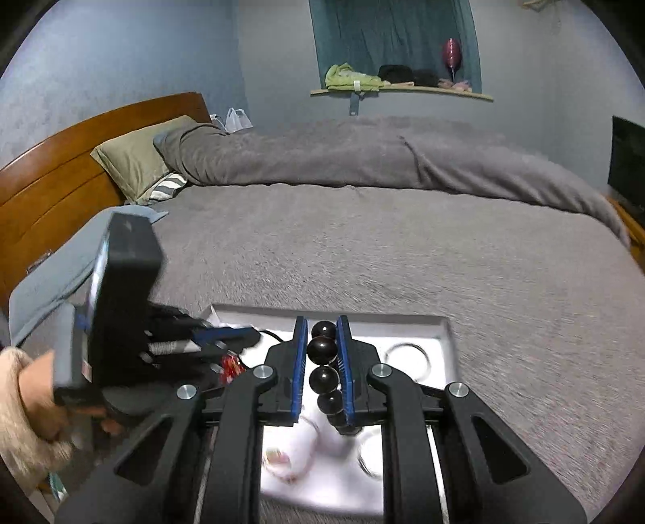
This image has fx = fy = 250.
Q: Which sits in front relative to the camera, point column 206, row 205 or point column 330, row 237?
A: Point column 330, row 237
Q: the depth at point column 378, row 69 (millimeters)?
A: 1899 millimetres
Q: how far is point column 269, row 99 from point column 330, row 237 in real life
Report lengths in millimeters.
A: 2181 millimetres
Q: is point column 377, row 300 more distant from the lens than point column 136, row 417
Answer yes or no.
A: Yes
Q: Need depth of point column 463, row 93 from the camera. Report lengths in millimeters.
A: 1462 millimetres
Q: How far would I have to move to get from point column 377, row 300 to point column 378, row 69 in a straight line (millimeters)?
A: 2625 millimetres
